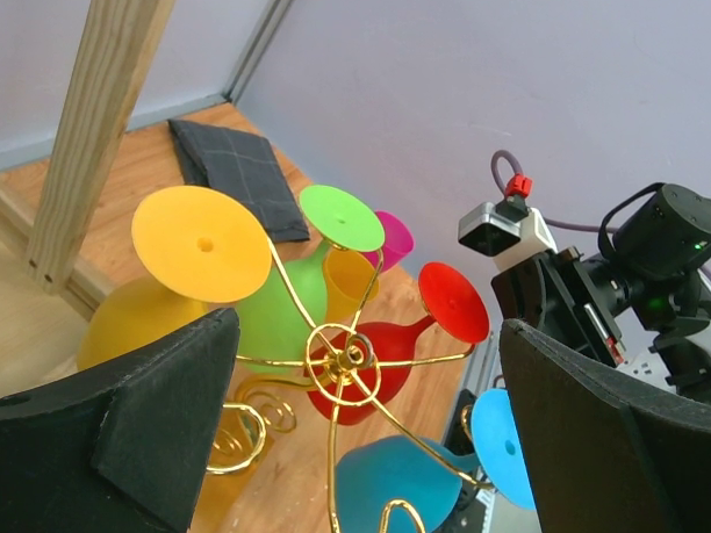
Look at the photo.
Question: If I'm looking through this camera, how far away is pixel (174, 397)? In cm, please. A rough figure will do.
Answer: 10 cm

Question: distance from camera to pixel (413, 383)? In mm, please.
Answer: 778 mm

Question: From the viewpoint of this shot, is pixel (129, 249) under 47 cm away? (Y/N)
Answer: N

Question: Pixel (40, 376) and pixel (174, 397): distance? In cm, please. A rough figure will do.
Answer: 46 cm

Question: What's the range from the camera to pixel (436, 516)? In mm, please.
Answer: 337 mm

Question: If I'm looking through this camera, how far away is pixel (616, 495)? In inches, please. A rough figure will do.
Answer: 3 in

